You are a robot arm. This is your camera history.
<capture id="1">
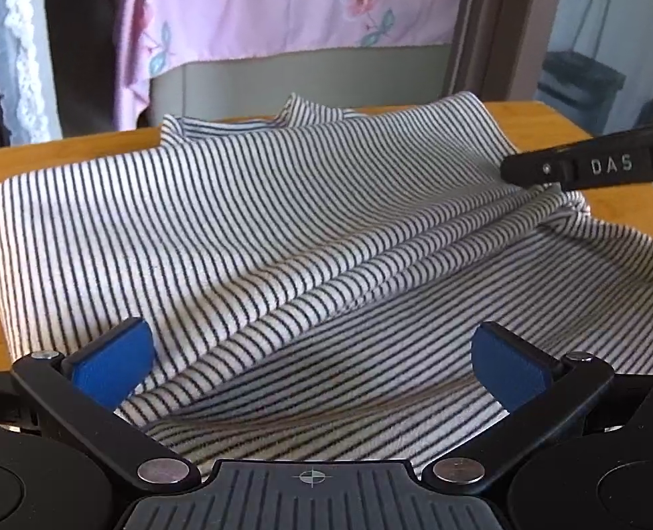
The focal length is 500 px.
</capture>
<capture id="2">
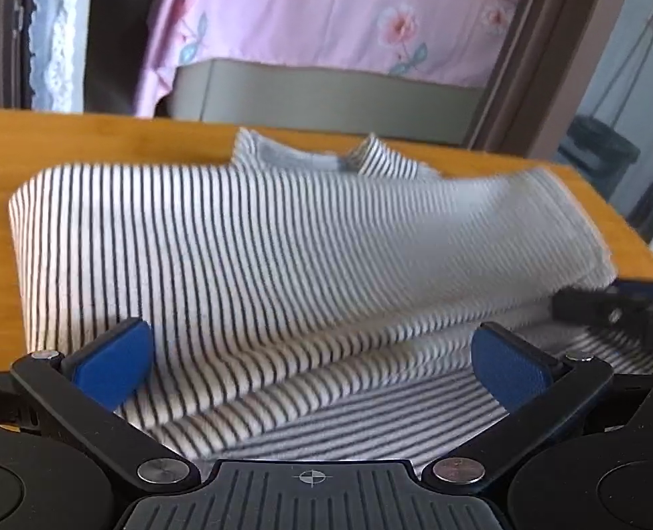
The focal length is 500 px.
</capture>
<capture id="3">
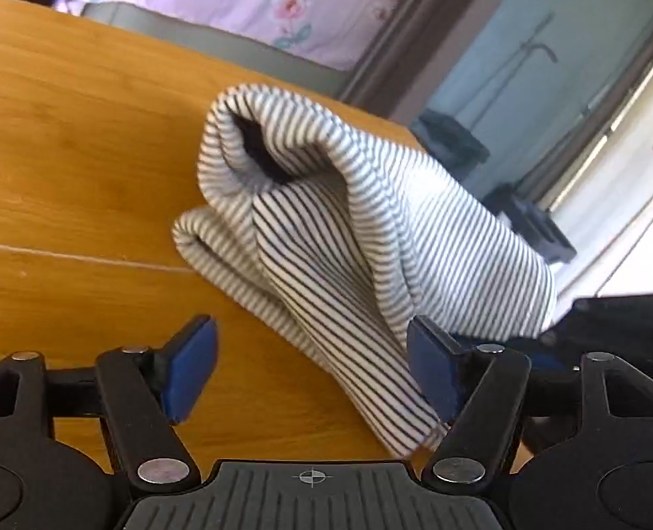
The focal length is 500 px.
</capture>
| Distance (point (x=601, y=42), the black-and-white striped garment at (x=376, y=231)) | 1.571 meters. |
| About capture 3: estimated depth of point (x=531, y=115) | 1.511 meters. |
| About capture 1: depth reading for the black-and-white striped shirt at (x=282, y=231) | 0.196 meters. |
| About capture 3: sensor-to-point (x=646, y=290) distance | 1.285 meters. |
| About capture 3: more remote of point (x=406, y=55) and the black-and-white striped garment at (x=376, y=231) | Point (x=406, y=55). |
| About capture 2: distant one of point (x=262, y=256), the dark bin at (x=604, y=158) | The dark bin at (x=604, y=158). |
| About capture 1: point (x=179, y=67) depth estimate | 1.084 meters. |
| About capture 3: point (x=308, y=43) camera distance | 1.414 meters. |
